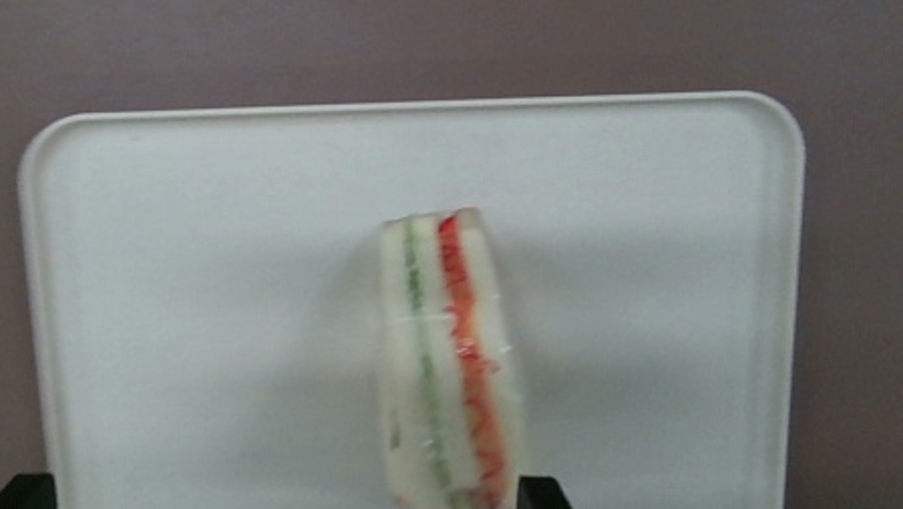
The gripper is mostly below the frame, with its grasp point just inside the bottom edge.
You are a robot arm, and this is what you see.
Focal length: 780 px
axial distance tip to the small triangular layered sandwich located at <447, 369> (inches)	7.2
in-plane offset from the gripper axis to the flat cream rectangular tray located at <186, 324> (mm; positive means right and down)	[-70, 30]
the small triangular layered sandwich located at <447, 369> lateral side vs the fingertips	right
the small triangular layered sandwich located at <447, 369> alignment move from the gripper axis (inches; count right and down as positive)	[2.2, 1.5]
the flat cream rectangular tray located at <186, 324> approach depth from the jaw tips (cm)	22.7
